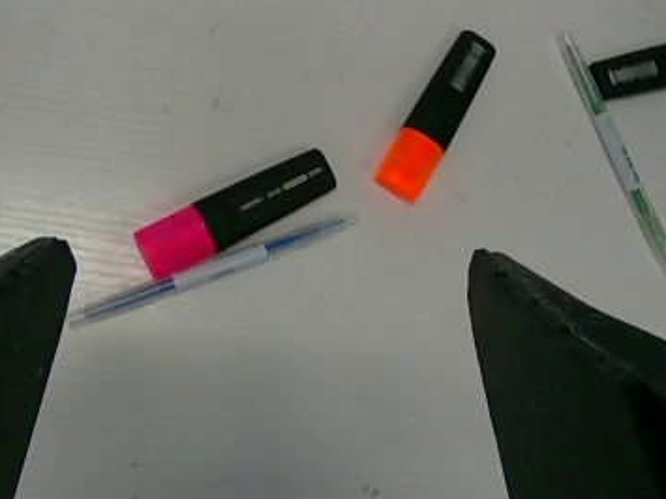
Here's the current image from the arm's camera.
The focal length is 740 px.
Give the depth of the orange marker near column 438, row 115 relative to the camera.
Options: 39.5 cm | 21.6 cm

39.5 cm

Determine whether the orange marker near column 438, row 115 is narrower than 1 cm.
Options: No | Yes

No

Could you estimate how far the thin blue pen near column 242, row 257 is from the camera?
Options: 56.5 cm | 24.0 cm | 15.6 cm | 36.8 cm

36.8 cm

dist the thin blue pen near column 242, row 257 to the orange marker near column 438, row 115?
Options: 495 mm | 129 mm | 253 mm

129 mm

